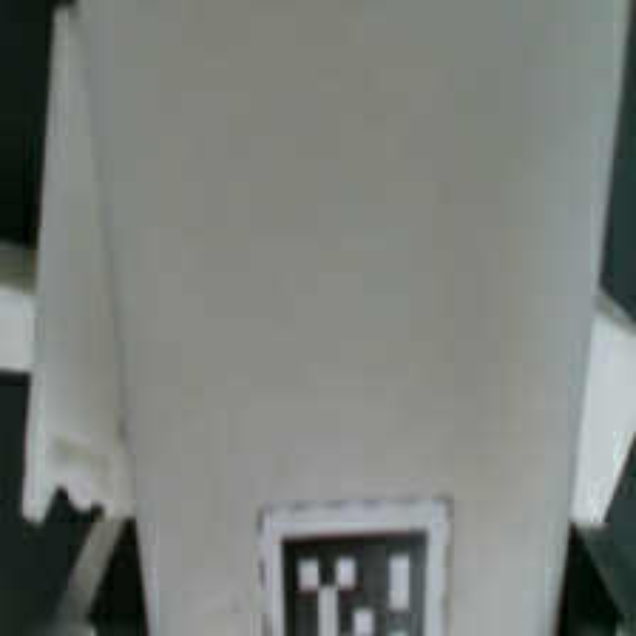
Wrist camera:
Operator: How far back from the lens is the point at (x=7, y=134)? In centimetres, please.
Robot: 20.7cm.
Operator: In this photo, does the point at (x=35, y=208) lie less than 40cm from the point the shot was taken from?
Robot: Yes.
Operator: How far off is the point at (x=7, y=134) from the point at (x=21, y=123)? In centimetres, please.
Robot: 0.8cm.
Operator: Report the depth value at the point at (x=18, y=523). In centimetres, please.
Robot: 24.1cm.
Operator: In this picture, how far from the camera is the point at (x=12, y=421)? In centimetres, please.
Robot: 22.6cm.
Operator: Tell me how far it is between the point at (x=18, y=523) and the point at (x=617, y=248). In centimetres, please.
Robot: 32.6cm.
